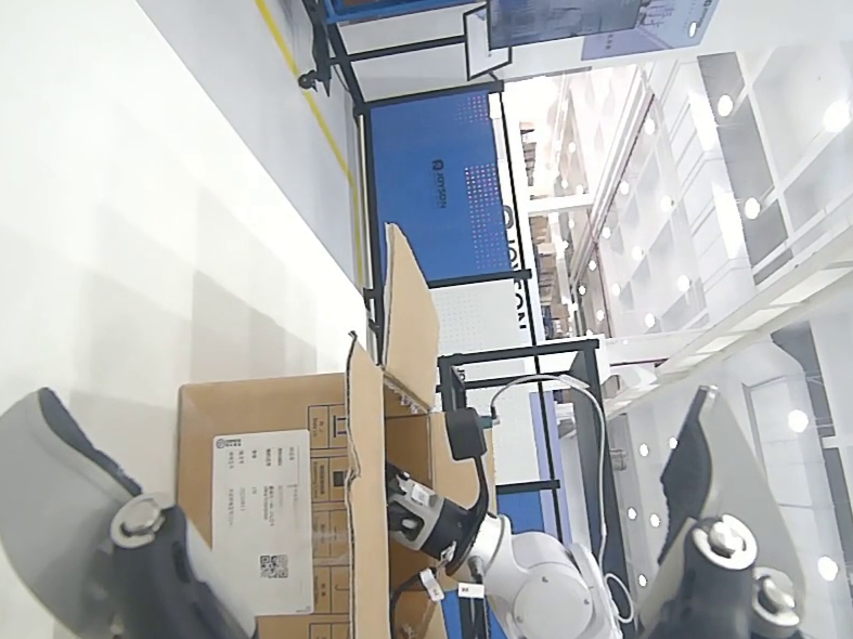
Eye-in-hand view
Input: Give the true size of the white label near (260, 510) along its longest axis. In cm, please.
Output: 12.4 centimetres
